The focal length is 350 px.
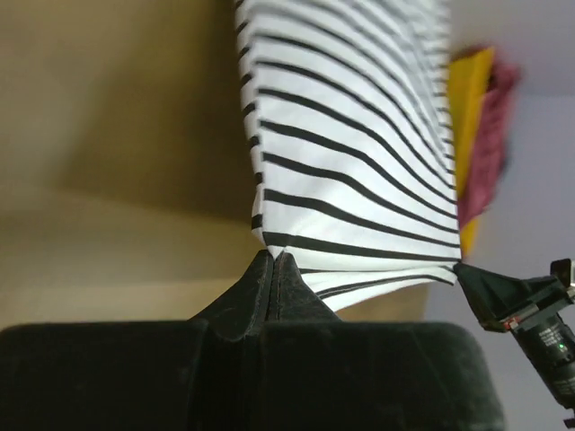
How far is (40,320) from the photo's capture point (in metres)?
0.166

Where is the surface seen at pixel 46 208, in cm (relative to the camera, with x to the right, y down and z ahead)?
(-11.1, -0.5, 15.8)

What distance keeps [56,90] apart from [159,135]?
52 millimetres

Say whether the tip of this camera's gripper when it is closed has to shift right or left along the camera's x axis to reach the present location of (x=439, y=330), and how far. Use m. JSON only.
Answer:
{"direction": "right", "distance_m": 0.020}

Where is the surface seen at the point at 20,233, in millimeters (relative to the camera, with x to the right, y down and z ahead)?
(-119, 5, 153)

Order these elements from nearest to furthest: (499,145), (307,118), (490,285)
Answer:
(307,118), (490,285), (499,145)

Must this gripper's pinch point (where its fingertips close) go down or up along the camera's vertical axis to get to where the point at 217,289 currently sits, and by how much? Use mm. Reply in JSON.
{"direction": "down", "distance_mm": 34}

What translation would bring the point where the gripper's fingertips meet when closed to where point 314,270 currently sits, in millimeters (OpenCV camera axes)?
(22, 16, 77)

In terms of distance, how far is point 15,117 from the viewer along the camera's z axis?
0.142 metres

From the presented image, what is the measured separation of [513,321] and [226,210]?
385mm

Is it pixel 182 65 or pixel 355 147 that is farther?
pixel 355 147

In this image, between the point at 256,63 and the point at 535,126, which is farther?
the point at 535,126

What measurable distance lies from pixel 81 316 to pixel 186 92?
0.134m

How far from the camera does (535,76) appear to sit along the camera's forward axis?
0.705 metres

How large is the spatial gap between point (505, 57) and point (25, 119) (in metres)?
0.785

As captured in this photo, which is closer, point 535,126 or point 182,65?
point 182,65

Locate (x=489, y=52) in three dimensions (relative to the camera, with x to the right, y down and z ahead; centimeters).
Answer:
(35.1, -29.6, 61.3)

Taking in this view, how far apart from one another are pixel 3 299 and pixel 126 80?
11.5 centimetres

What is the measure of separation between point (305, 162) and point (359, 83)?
0.088 meters

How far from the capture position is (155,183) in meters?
0.198

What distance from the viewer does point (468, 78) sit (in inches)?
22.16

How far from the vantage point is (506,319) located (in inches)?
16.90

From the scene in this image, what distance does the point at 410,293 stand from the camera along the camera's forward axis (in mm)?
629

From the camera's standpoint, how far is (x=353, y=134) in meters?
0.266

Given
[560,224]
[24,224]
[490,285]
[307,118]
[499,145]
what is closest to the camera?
[24,224]

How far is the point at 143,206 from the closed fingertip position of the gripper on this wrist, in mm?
92

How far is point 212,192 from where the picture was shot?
0.755ft
